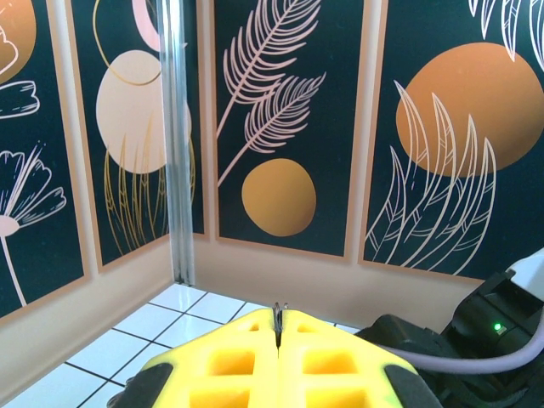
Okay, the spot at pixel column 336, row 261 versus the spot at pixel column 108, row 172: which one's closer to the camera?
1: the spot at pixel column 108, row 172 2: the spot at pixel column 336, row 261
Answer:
1
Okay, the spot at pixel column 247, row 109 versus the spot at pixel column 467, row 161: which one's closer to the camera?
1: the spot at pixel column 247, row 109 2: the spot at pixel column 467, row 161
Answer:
2
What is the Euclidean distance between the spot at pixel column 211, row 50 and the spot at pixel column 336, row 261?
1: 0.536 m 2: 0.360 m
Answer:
1
